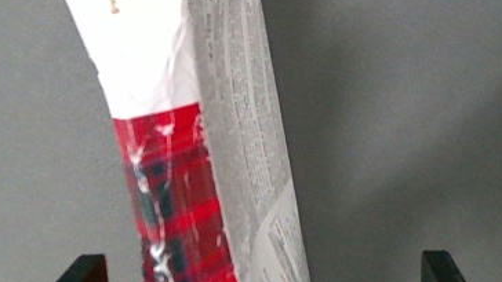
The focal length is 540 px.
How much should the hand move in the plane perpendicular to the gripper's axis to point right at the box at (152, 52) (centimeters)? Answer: Left: 1.9 cm / up: 6.7 cm.
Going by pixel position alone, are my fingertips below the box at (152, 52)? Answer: Yes.
